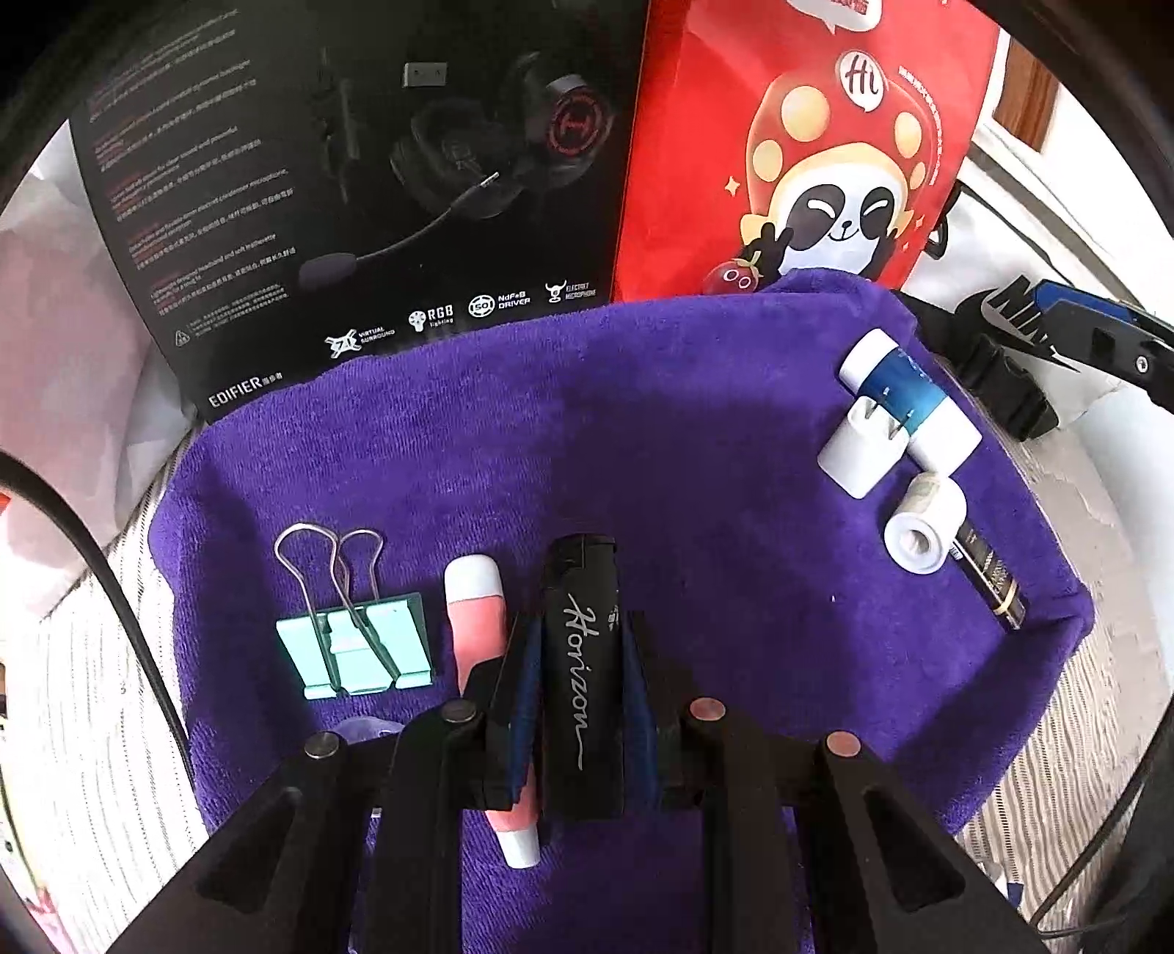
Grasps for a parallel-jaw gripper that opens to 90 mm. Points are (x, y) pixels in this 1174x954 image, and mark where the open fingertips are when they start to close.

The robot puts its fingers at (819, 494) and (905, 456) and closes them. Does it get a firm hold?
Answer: Yes

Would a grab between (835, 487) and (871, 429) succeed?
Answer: Yes

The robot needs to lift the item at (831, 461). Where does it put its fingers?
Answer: [[837, 406], [853, 511]]

